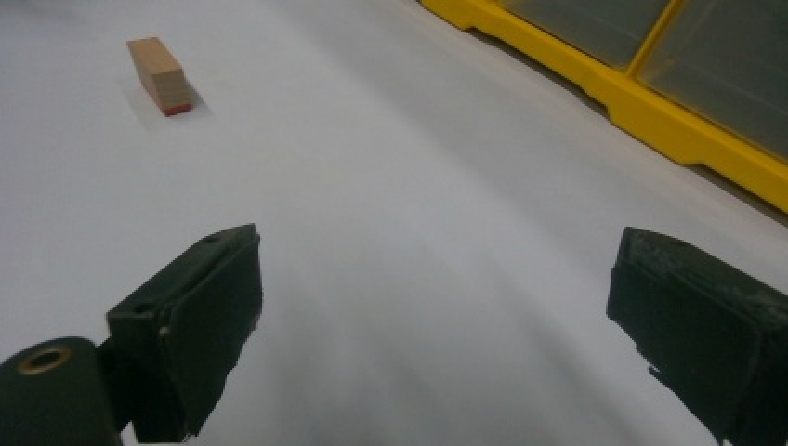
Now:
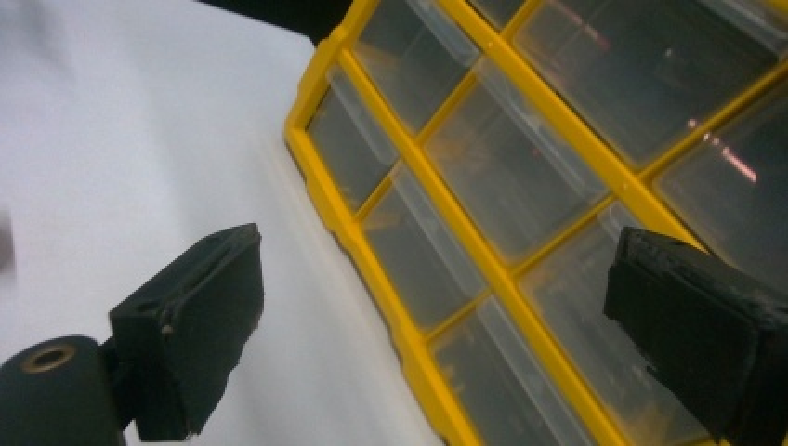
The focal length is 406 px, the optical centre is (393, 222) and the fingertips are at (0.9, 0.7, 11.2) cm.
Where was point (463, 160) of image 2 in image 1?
out of view
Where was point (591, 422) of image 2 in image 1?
out of view
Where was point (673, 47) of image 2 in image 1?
out of view
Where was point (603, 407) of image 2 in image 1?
out of view
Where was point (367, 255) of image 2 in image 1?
[521, 25]
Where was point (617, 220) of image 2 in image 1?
out of view
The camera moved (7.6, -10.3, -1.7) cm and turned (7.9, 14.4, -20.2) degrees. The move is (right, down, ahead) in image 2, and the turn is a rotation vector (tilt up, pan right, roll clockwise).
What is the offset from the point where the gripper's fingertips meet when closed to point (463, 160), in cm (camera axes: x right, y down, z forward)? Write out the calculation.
In image 1: out of view, so can't triangulate
Estimated depth ≈ 28.6 cm
Right of the camera = (x - centre x) × depth / focal length = (463 - 393) × 28.6 / 406 = 4.9 cm
Down from the camera = (y - centre y) × depth / focal length = (160 - 222) × 28.6 / 406 = -4.4 cm
From the fingertips = (right, down, depth) - fingertips = (4.9, -4.4, 28.6) - (0.9, 0.7, 11.2) = (4.0, -5.1, 17.4) cm
Between the fingers? no
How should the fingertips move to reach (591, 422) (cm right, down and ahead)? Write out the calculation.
In image 1: out of view, so can't triangulate
Estimated depth ≈ 22.8 cm
Right of the camera ≈ 11.3 cm
Down from the camera ≈ 11.4 cm
From the fingertips = (right, down, depth) - fingertips = (11.3, 11.4, 22.8) - (0.9, 0.7, 11.2) = (10.4, 10.7, 11.6) cm
Between the fingers? no
